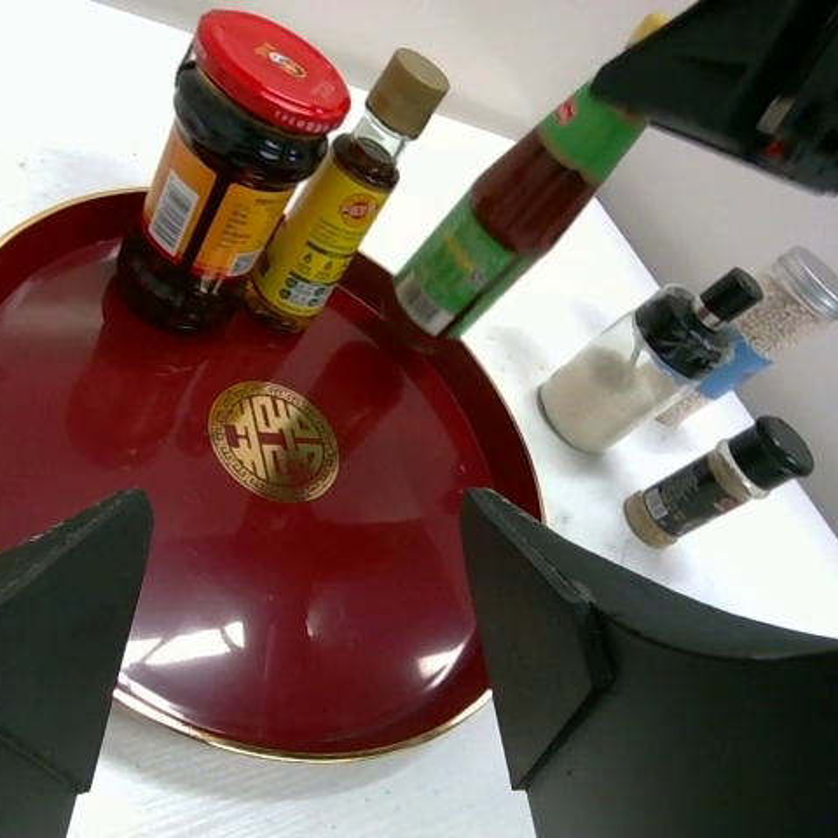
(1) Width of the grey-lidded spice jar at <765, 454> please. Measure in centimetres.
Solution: 3.6 centimetres
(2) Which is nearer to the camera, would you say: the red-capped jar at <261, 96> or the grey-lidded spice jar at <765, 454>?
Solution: The red-capped jar
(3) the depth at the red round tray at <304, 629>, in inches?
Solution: 11.3 inches
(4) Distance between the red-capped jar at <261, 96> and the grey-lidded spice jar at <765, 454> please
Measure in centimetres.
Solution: 33.4 centimetres
